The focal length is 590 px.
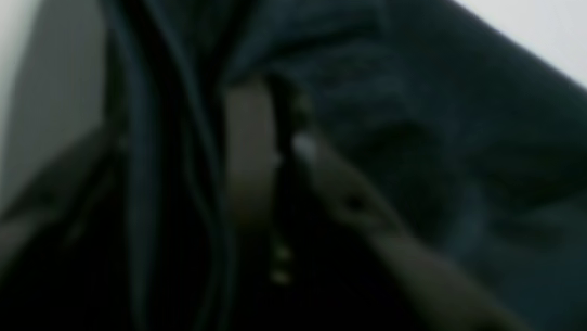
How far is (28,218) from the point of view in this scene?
0.078 metres

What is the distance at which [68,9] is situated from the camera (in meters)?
0.110

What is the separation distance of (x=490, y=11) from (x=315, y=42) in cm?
4.8

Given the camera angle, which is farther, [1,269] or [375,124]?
[375,124]

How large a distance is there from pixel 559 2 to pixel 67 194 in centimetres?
13.2

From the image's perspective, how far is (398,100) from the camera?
0.134 m

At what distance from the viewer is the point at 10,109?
108 millimetres

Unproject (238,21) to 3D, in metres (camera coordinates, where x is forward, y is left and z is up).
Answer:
(0.111, 0.011, 0.027)

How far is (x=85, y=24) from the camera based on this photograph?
111 millimetres

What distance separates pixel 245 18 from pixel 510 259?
8.3 centimetres

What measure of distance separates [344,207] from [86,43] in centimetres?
6.2

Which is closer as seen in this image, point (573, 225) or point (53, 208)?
point (53, 208)

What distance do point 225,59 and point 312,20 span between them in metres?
0.023

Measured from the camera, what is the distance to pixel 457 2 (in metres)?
0.141

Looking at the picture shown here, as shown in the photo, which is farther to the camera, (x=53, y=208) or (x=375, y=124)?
(x=375, y=124)

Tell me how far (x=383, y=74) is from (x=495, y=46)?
2.9cm

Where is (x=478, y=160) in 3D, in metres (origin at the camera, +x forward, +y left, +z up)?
(0.146, -0.042, 0.001)

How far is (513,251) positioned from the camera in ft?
0.476

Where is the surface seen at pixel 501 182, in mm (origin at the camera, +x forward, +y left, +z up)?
(149, -48, -4)

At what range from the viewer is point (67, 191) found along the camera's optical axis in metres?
0.085

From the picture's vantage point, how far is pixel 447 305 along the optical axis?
0.072m
